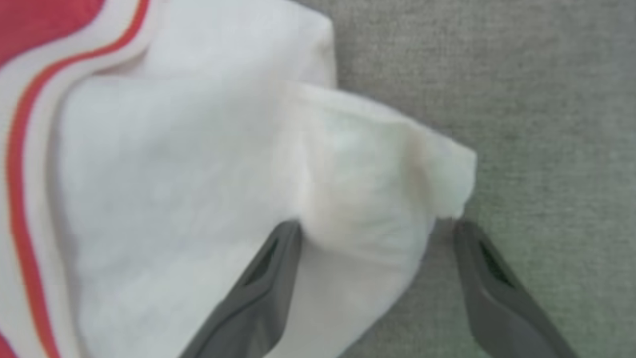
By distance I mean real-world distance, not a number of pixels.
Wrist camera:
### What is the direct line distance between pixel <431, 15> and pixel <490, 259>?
About 61 millimetres.

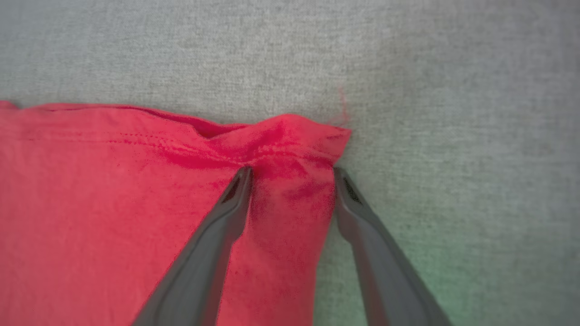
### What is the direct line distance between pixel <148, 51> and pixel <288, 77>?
About 93 millimetres.

